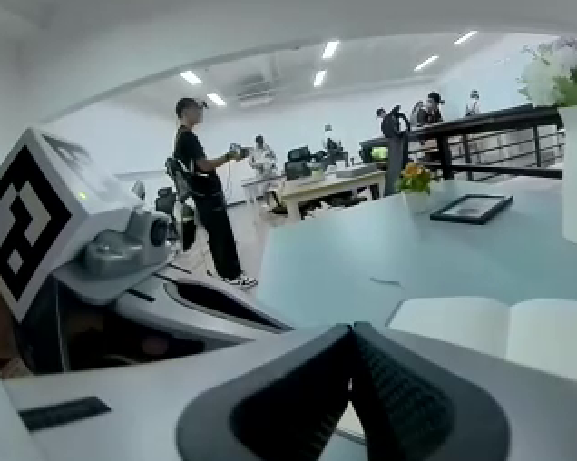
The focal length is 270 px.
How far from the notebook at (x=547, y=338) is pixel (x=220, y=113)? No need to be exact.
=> 628 centimeters
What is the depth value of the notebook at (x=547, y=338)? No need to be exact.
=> 20 centimeters
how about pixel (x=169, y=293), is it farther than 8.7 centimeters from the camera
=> Yes
